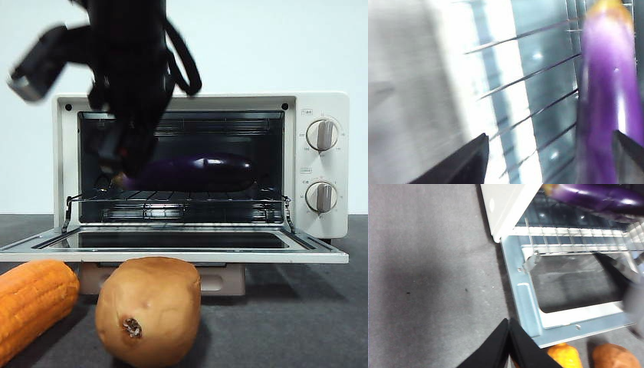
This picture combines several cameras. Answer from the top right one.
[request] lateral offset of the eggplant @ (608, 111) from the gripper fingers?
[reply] 3.3 cm right
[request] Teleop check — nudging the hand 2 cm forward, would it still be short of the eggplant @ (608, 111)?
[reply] Yes
